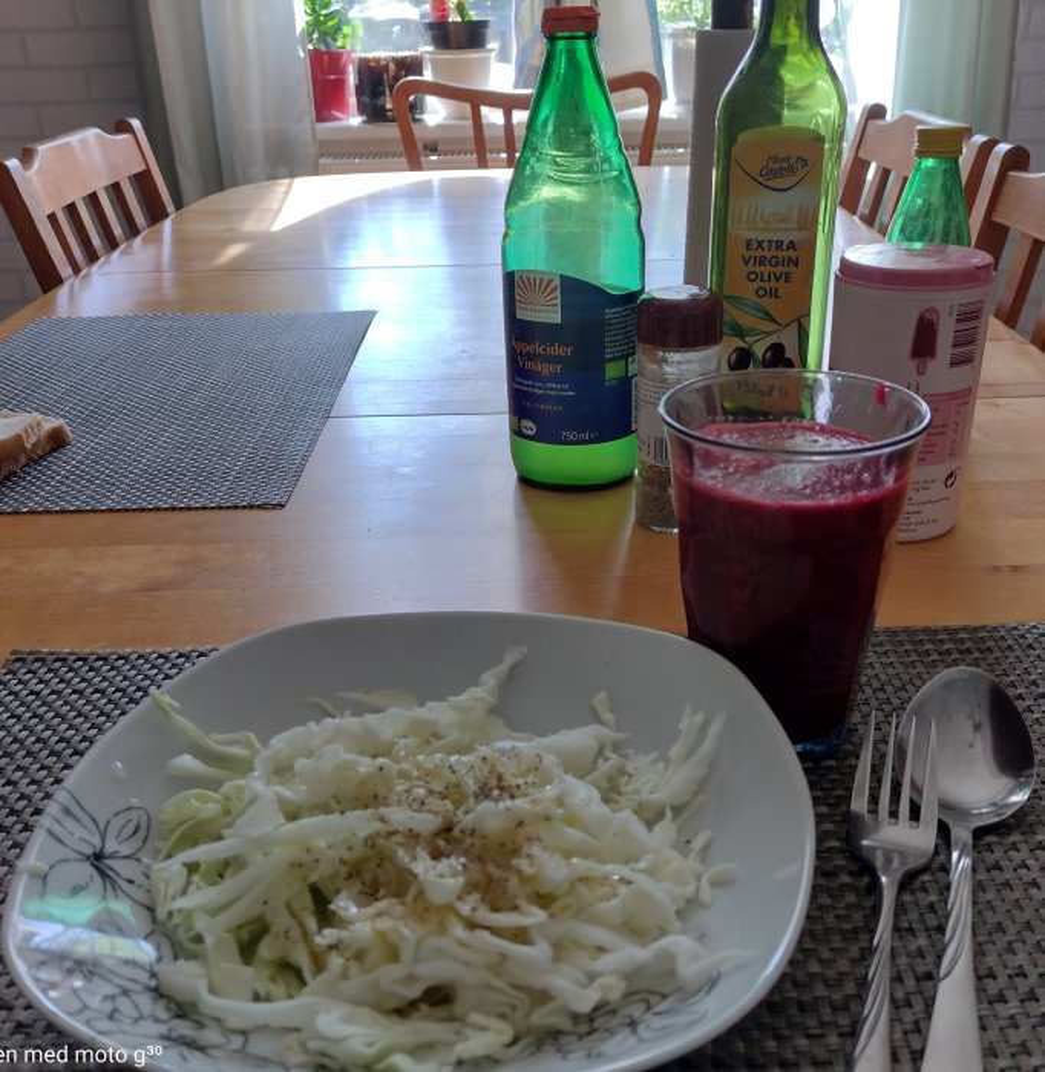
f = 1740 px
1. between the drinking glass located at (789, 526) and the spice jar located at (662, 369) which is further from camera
Probably the spice jar.
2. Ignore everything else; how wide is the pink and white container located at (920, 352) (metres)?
About 0.066 m.
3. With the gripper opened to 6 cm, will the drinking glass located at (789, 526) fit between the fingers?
nope
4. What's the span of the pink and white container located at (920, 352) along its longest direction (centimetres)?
About 12.3 cm, I think.
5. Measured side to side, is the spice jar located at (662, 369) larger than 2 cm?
yep
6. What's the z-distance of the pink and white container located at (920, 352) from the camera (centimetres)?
74.3 cm.
